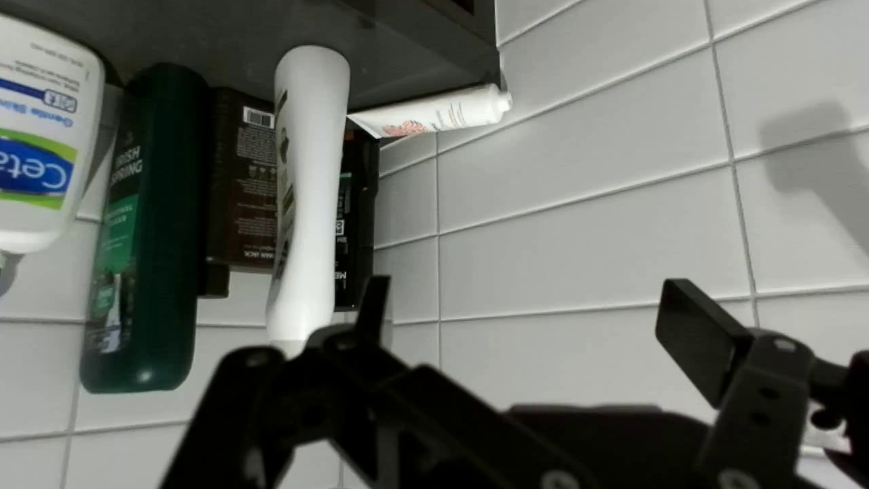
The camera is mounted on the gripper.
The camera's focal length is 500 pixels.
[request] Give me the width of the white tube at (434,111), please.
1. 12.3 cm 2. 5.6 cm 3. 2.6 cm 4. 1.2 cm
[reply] 3.
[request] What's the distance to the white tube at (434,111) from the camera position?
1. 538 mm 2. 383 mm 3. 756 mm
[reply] 2.
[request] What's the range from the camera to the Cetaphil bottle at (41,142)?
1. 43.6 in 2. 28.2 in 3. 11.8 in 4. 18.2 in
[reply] 3.
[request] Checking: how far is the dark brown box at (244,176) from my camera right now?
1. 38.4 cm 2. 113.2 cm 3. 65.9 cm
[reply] 1.
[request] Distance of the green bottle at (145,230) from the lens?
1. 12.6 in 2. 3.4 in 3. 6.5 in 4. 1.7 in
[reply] 1.
